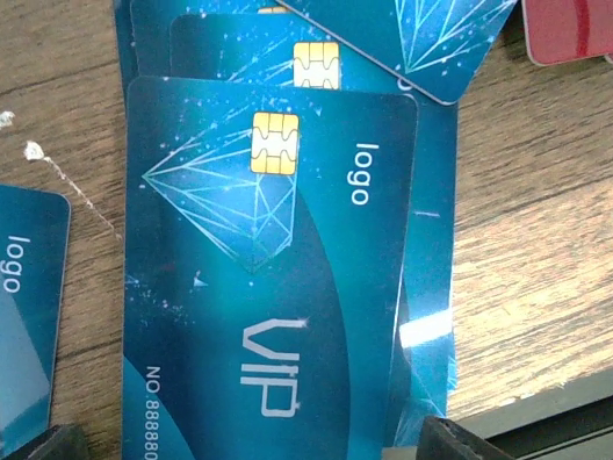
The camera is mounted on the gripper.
[request] Suppose a straight sweep across the picture passes the red card at (567, 29) and then the gold chip at (275, 130). Does it end on the left or right side?
[reply] Left
[request] So that the arms' paths don't cross, which object should the right-hand arm in the image handle, the gold chip at (275, 130) or the red card at (567, 29)?
[reply] The red card
[request] If you slide a sheet of paper down over the printed photo from its top edge, which of the red card at (567, 29) or the gold chip at (275, 130) gets hidden first?
[reply] The red card
